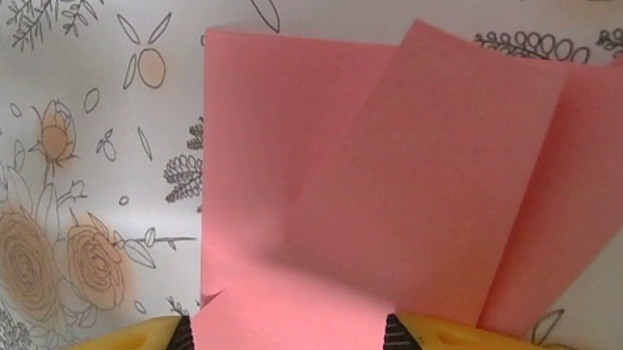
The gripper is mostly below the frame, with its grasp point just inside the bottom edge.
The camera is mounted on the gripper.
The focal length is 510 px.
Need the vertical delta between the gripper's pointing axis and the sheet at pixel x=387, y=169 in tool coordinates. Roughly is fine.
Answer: Up 3 centimeters.
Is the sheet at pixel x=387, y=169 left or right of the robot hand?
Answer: Right.
